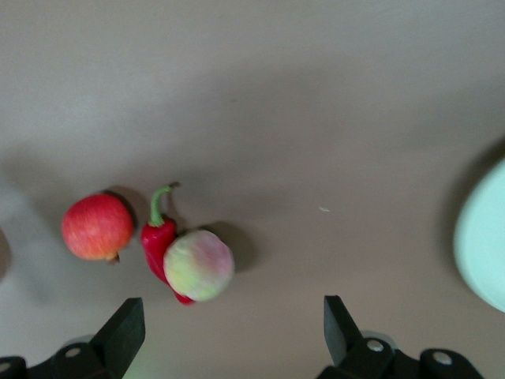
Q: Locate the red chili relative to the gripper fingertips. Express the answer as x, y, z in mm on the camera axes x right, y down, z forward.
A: (-104, -7, 202)
